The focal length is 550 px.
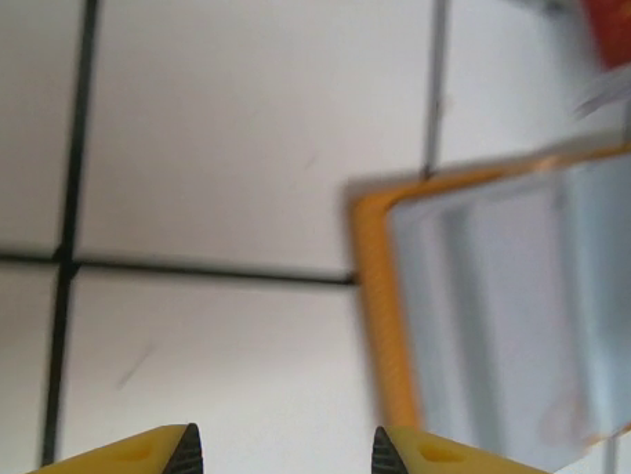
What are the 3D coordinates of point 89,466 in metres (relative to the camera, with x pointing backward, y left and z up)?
(-0.072, 0.031, -0.031)

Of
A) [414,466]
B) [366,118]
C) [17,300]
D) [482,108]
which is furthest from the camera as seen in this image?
[482,108]

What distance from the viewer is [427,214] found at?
0.544 ft

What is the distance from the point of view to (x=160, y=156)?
4.97 inches

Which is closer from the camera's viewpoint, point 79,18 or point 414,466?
point 414,466

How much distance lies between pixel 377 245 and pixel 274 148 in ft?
0.131

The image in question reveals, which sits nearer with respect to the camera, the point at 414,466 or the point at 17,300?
the point at 414,466

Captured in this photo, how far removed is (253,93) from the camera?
0.138 metres

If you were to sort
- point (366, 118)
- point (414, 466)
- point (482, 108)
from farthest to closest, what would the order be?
1. point (482, 108)
2. point (366, 118)
3. point (414, 466)

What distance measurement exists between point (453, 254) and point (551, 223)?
1.89 inches

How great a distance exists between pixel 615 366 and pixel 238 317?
0.514ft

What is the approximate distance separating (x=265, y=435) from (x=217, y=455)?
0.044 ft

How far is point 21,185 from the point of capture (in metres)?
0.111

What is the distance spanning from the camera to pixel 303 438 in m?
0.145

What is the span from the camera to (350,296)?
0.153 m

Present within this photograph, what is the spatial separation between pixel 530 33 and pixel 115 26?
13.9cm

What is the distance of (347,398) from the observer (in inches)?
5.98

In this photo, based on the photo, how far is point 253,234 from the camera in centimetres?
13.8

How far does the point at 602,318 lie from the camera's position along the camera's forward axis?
8.24 inches

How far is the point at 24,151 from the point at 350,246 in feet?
0.278

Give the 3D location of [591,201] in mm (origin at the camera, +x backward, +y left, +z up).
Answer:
(-207, -101, 13)

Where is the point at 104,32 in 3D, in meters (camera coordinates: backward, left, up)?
(-0.120, 0.047, 0.046)

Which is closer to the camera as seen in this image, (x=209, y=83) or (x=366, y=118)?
(x=209, y=83)
